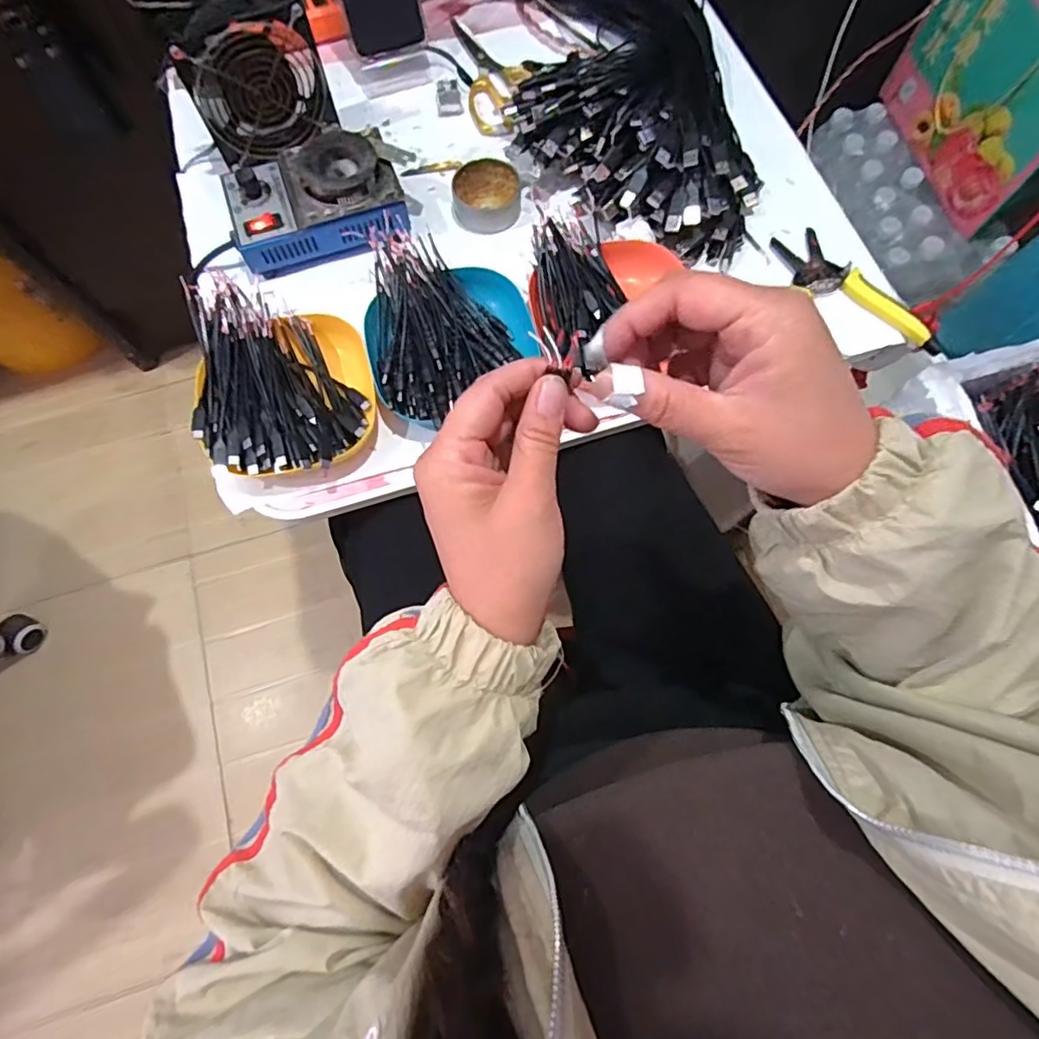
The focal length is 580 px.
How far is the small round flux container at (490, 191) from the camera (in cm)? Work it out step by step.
Edge pixels: (486, 158), (486, 234)
Real size ≈ 7.3 cm
Size in the image = 234 - 158 = 76 px
Distance from the camera = focal length × real size / size in the image = 580 × 7.3 / 76 = 55.7 cm
